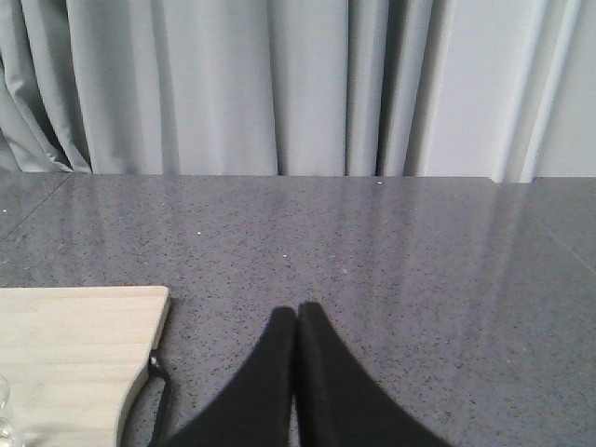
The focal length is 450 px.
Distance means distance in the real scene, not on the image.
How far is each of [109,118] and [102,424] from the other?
1.663 ft

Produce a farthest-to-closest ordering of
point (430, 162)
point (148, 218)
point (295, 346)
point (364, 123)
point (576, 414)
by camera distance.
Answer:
point (430, 162)
point (364, 123)
point (148, 218)
point (576, 414)
point (295, 346)

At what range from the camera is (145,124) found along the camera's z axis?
718 millimetres

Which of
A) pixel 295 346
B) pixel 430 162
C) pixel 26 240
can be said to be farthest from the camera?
pixel 430 162

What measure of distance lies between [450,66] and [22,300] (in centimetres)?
62.1

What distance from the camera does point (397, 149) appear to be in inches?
29.52

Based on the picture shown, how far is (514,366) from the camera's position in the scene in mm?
387

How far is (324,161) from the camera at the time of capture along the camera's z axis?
74.2cm

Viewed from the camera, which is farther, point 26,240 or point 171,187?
point 171,187

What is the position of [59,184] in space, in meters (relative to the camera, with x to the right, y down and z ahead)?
(-0.359, -0.043, 0.679)

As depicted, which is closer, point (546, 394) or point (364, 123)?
point (546, 394)

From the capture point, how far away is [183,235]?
564 mm

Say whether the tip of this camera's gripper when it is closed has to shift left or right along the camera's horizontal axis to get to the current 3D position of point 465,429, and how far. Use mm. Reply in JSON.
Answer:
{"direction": "right", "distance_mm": 116}

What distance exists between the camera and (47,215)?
0.595 metres

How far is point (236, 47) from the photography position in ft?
2.125

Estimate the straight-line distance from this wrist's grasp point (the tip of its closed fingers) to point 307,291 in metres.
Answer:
0.354

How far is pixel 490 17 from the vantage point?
2.153ft

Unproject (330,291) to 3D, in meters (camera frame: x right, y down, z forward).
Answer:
(0.029, 0.080, 0.469)

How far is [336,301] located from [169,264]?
0.191 metres

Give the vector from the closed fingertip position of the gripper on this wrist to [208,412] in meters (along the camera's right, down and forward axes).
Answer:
(-0.015, -0.002, -0.047)

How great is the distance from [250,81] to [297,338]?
2.042 feet

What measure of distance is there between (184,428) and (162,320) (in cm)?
35.7

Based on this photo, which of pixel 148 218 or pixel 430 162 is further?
pixel 430 162

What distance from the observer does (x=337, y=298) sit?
18.11 inches

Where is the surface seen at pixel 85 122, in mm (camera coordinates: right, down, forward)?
(-322, -136, 683)

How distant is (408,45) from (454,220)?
26.3cm

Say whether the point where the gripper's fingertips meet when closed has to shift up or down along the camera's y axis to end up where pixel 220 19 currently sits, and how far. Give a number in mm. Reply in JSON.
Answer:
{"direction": "up", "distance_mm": 299}
